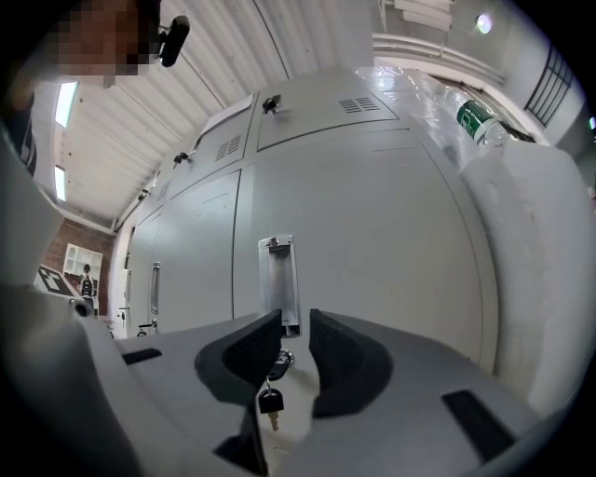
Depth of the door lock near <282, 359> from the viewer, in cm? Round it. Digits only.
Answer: 11
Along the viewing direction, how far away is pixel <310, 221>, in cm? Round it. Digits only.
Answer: 15
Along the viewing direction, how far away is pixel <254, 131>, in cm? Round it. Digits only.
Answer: 25
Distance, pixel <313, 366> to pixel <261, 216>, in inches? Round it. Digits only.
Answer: 7
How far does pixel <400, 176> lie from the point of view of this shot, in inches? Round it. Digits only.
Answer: 5
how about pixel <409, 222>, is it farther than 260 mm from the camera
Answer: no
